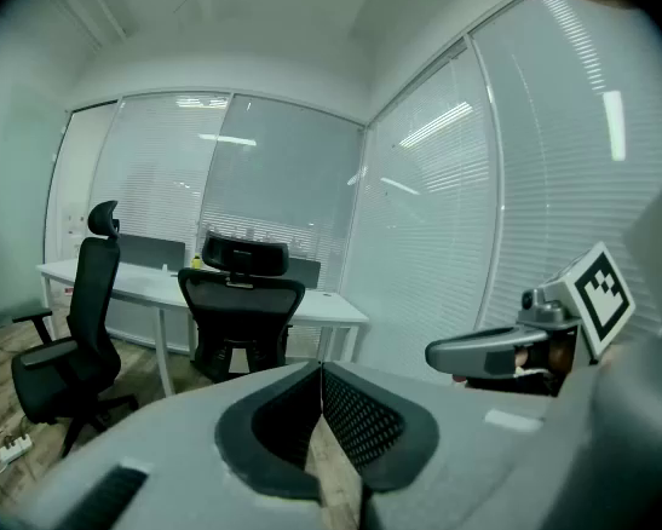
How far does the surface at (445, 258) lie from the point of view of this shot, in centimeters? Leave out the unit.
Answer:
70.1
How far away from the viewer does the surface at (462, 242) sit, in centimeters? Leave out the unit.
Answer:
63.3
I'm wondering how far the surface at (378, 333) is from the surface at (462, 242). In centimeters, please. Leave out the unit.
Answer:
67.8
How far back from the surface at (211, 369) is the surface at (259, 176) along the optical axis, in centimeters? Leave out the unit.
Answer:
59.8
Between the surface at (385, 264) and the surface at (259, 176), how far is it, in centimeters? Leave out the unit.
Answer:
118.7
What's the range from the camera to the surface at (385, 264), in centimeters? Leave out the unit.
Answer:
108.6
How far from the camera would you say the surface at (378, 333) is, in centimeters? Leave out the unit.
Answer:
103.2
Given 60 cm, is the surface at (160, 189) nearer the camera than that?
Answer:
Nope
